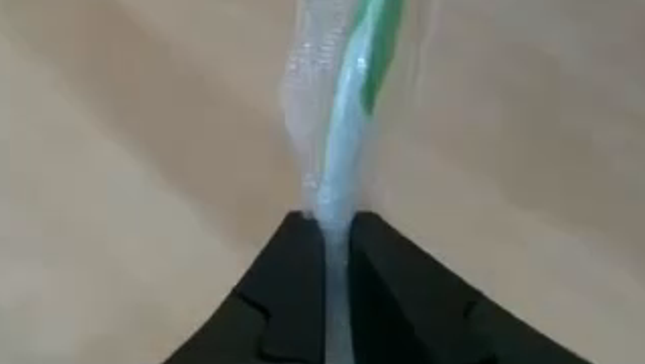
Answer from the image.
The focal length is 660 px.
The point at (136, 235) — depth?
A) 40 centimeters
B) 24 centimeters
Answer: B
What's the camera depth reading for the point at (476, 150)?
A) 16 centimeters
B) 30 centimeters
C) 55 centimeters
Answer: A
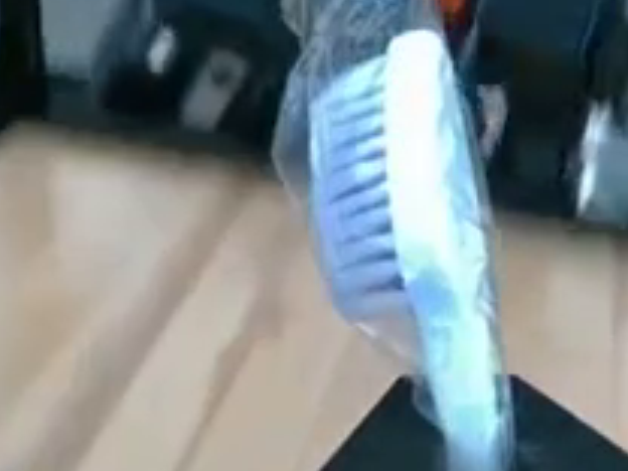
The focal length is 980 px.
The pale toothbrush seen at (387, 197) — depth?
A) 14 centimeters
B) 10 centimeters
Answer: B
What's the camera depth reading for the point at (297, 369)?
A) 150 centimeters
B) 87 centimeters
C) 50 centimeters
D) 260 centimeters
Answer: C
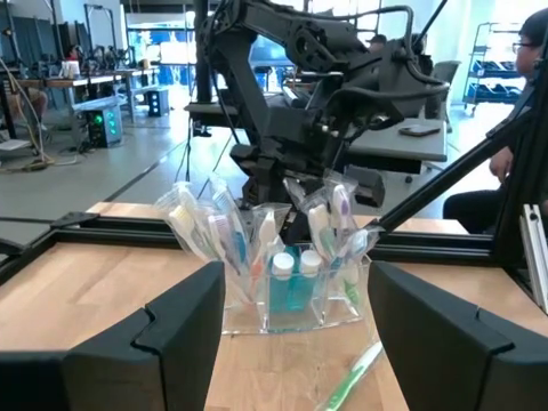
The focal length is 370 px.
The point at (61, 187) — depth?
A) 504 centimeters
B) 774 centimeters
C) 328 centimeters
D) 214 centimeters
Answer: C
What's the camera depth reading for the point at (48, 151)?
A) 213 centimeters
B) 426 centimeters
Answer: B
